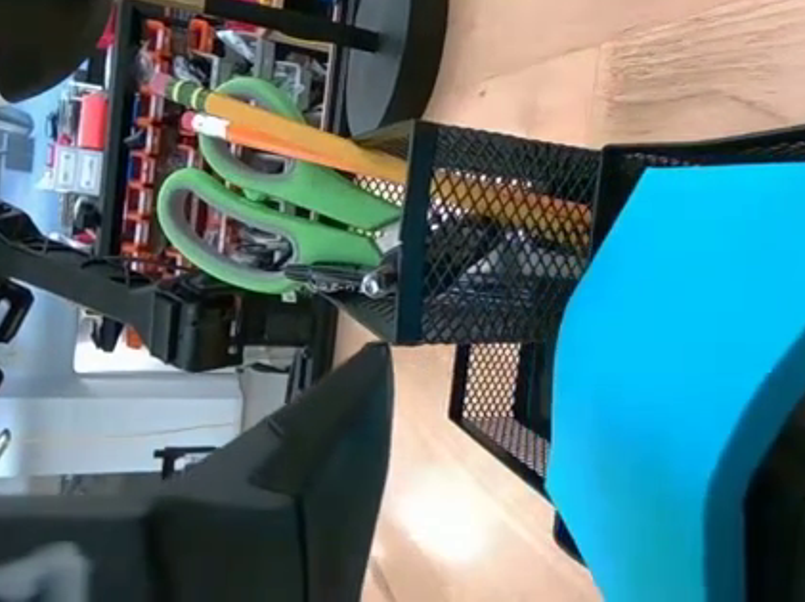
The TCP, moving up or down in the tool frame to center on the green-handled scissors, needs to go 0.005 m up.
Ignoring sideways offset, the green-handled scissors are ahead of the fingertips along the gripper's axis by 0.118 m.
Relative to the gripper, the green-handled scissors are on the left.
